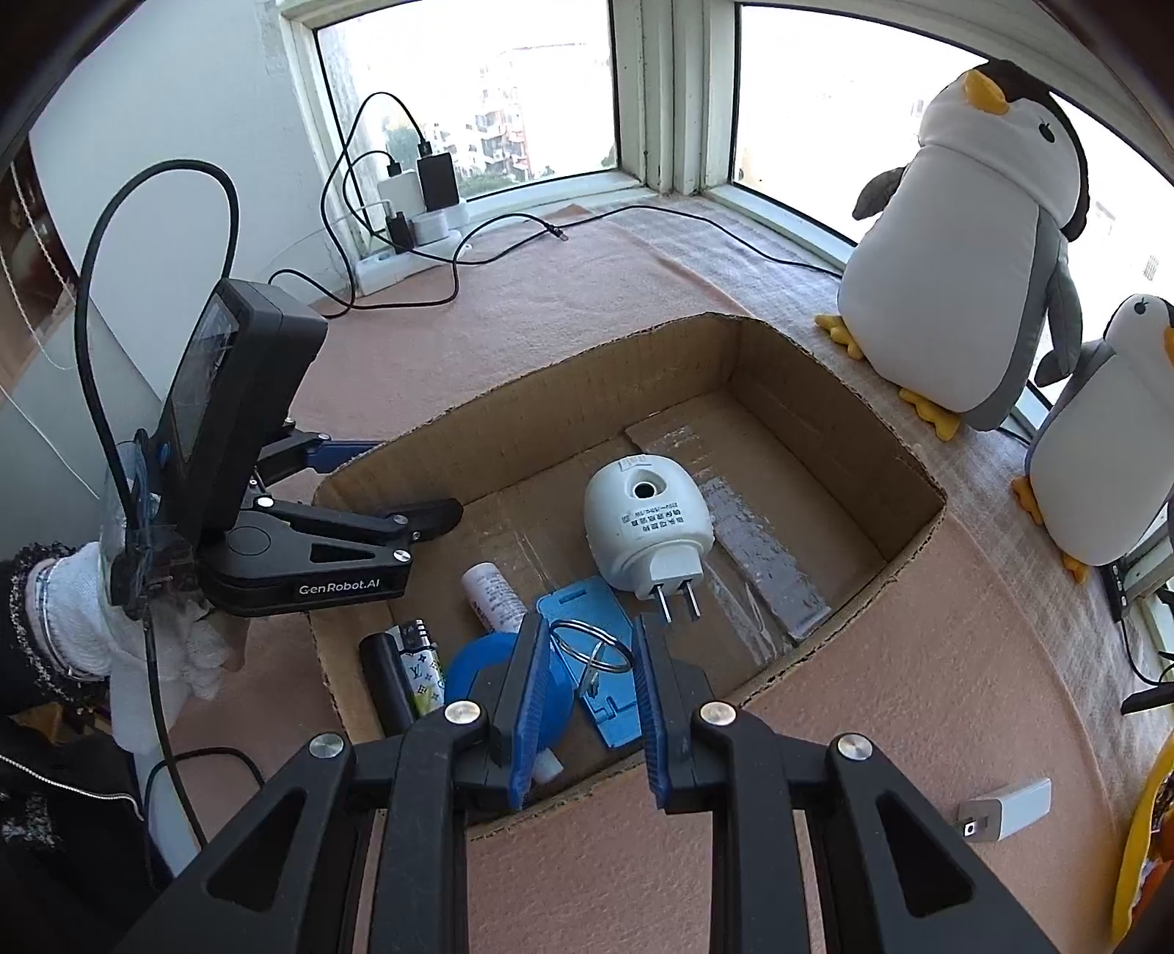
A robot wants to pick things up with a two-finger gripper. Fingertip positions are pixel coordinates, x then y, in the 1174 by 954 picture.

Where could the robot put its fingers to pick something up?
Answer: [[566, 558], [723, 532]]

